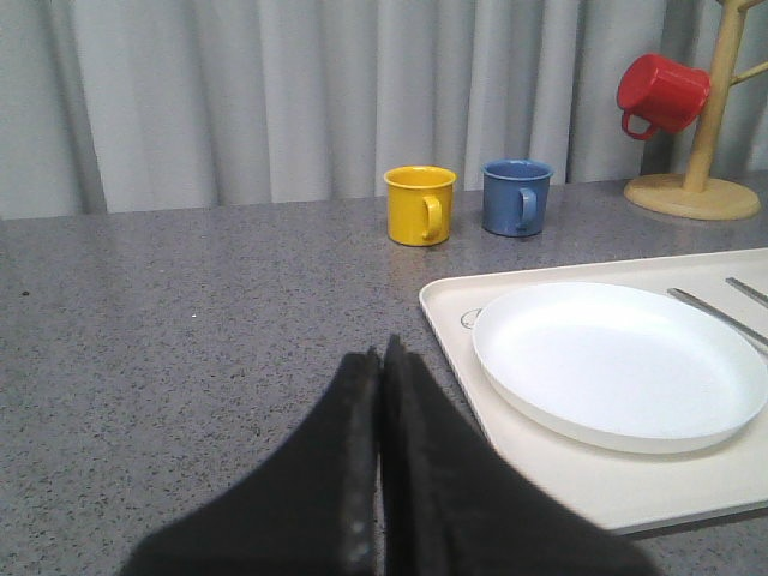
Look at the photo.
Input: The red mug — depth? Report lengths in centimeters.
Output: 65.6
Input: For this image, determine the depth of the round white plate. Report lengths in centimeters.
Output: 41.5
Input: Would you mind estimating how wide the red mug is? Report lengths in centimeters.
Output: 9.4
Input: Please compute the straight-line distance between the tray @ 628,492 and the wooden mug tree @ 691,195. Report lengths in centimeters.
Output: 53.2
